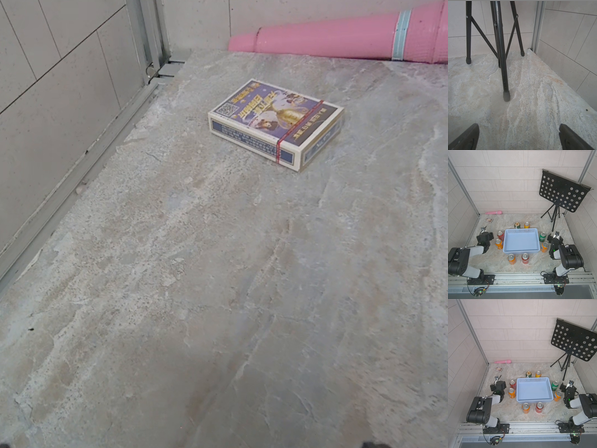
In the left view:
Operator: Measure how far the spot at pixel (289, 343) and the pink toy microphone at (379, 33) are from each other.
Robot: About 28.2 cm
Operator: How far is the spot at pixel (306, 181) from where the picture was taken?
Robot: About 27.0 cm
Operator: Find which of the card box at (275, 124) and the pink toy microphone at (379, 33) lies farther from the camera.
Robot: The pink toy microphone
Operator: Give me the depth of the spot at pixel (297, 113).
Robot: About 29.2 cm
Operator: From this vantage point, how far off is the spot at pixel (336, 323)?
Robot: About 20.0 cm
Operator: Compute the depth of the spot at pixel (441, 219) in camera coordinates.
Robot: About 23.9 cm
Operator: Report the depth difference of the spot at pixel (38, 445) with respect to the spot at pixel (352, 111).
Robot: About -14.8 cm
